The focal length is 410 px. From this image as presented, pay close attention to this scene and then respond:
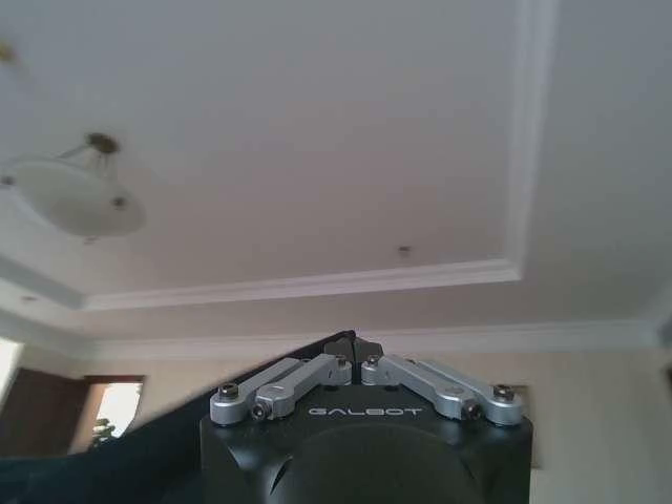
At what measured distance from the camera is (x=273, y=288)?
9.641 ft

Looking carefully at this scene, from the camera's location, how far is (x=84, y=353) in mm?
4347

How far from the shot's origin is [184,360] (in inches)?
158.43

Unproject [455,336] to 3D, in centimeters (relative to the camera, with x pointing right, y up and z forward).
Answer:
(99.2, -65.7, 331.9)

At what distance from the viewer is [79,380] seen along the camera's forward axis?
4281 mm

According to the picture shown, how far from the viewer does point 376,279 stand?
8.977 ft

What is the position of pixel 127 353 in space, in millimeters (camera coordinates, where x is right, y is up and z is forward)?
(-2121, -1018, 4236)

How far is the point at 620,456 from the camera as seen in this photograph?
2615 millimetres

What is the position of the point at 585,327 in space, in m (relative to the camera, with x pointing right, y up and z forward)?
(1.865, -0.531, 3.012)

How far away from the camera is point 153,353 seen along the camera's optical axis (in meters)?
4.162

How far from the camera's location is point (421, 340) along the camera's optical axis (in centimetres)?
339.0

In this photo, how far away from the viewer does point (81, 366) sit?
14.212 feet
